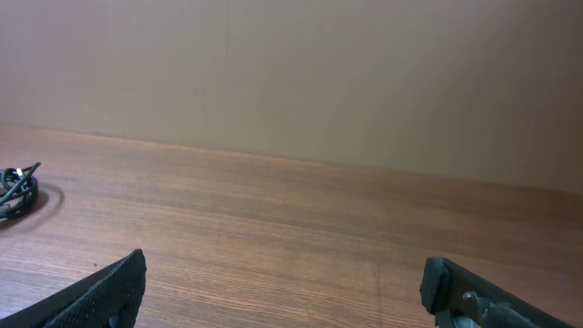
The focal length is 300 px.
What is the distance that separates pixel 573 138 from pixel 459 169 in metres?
0.207

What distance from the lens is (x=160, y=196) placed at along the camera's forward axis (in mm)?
472

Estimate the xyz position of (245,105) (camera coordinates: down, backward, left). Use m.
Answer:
(-0.122, -0.621, 0.090)

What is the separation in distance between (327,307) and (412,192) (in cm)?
32.6

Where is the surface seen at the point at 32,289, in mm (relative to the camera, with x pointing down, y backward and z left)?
(128, -297, 260)

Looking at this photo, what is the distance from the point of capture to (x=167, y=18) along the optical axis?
0.571 meters

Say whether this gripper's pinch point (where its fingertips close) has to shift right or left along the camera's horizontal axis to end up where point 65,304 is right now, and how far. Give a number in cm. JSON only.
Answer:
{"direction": "left", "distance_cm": 4.8}

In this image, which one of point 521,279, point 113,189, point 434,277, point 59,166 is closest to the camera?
point 434,277

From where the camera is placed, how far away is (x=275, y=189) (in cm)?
51.9

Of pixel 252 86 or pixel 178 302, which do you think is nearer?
pixel 178 302

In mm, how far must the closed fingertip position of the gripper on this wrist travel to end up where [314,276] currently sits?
268

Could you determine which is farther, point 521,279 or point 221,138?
point 221,138

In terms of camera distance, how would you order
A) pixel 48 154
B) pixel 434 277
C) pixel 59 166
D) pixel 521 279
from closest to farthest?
pixel 434 277 < pixel 521 279 < pixel 59 166 < pixel 48 154

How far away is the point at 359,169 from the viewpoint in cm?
62.8

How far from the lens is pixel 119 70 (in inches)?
24.52

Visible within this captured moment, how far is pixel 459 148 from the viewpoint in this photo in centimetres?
60.3

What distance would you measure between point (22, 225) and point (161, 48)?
0.390 meters

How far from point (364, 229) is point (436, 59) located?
34.9cm

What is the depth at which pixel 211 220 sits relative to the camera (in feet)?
1.400

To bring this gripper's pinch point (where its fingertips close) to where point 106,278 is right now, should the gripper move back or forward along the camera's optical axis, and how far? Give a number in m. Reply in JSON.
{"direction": "back", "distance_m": 0.020}

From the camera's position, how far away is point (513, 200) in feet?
1.802

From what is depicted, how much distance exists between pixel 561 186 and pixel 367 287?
0.557 metres

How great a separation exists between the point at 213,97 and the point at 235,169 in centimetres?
16.8

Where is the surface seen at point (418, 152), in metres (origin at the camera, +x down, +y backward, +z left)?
(-0.022, -0.616, -0.272)

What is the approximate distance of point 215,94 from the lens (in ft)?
2.029

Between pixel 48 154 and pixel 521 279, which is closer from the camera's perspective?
pixel 521 279

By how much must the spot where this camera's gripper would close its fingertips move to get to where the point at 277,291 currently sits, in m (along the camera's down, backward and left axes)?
(0.104, -0.225, 0.012)
